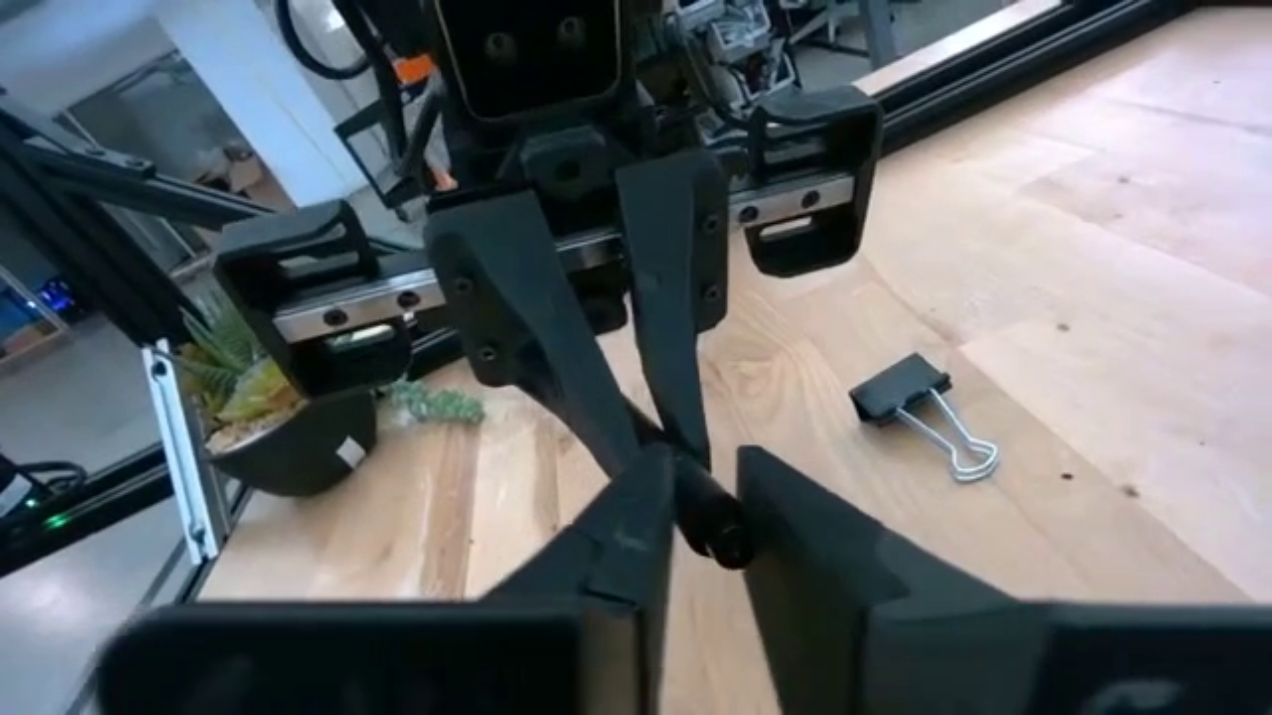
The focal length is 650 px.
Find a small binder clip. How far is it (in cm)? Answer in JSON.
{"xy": [911, 384], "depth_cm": 24.6}
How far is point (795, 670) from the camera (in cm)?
7.6
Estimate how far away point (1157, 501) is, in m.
0.187
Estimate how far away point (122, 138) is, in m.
4.385
